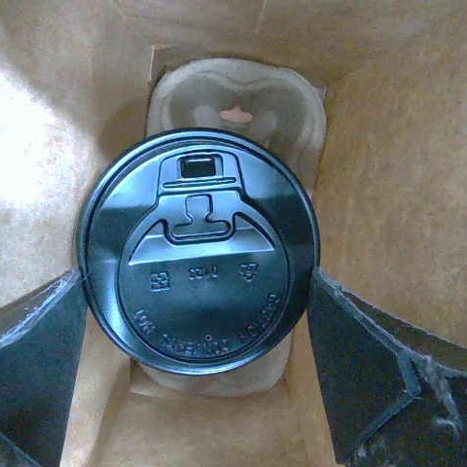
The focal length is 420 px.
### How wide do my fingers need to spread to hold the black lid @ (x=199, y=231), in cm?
7.4 cm

